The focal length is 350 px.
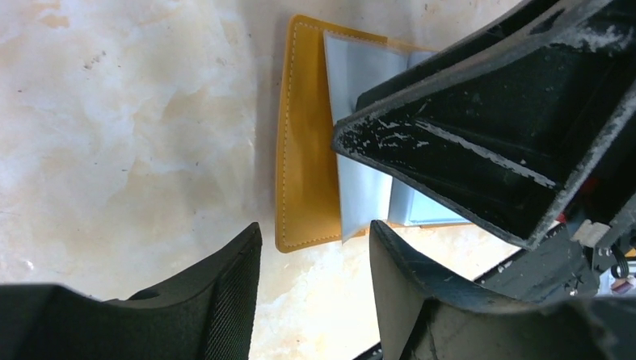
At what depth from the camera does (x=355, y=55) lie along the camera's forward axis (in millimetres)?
172

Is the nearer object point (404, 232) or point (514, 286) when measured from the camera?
point (404, 232)

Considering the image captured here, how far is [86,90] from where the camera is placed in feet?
0.410

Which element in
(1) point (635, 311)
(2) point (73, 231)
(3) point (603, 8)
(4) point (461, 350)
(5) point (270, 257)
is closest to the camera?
(1) point (635, 311)

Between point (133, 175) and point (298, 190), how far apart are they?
7.3cm

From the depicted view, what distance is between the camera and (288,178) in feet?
0.556

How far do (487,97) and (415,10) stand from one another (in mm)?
102

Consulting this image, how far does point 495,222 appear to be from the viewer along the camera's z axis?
116 mm

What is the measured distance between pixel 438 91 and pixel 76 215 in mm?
139

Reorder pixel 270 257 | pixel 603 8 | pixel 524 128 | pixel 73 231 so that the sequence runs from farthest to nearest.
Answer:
pixel 270 257, pixel 73 231, pixel 524 128, pixel 603 8

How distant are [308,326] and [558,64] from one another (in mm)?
172

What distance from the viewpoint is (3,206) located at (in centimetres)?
12.1

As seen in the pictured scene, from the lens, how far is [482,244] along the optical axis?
26.6cm

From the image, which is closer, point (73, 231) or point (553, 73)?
point (553, 73)

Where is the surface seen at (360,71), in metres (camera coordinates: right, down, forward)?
(0.021, -0.054, 0.174)

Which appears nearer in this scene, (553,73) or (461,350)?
(461,350)

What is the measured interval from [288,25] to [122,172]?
3.68 inches

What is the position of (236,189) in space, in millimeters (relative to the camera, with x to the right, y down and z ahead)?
(-38, 4, 161)

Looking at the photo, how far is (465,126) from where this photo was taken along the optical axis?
0.116 m

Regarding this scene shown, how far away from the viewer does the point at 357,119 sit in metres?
0.132

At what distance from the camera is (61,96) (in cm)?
12.2

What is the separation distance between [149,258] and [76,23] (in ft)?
0.306

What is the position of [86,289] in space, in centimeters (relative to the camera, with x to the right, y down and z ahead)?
(-9.4, 4.4, 13.9)
